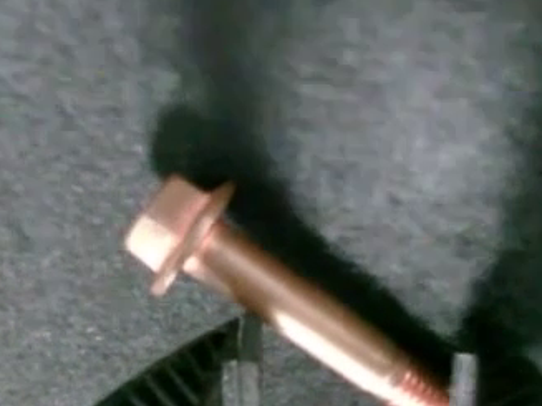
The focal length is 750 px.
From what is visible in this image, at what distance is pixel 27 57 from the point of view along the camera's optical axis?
107 millimetres

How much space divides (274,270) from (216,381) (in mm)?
19

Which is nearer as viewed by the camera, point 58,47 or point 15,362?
point 58,47

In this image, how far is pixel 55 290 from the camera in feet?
0.472

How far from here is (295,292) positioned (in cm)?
10.2

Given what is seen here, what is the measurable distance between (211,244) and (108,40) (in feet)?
0.096

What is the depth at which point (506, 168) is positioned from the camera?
0.078 metres

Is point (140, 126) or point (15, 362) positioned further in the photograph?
point (15, 362)

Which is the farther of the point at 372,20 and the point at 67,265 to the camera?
the point at 67,265

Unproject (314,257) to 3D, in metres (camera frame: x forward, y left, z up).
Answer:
(0.102, -0.006, -0.007)

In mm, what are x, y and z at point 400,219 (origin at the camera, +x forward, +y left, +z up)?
(89, -15, -2)

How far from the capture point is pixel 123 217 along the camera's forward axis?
119mm

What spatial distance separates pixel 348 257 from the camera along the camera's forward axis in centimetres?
9.9

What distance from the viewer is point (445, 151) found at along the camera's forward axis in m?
0.081

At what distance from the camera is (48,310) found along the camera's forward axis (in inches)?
5.92
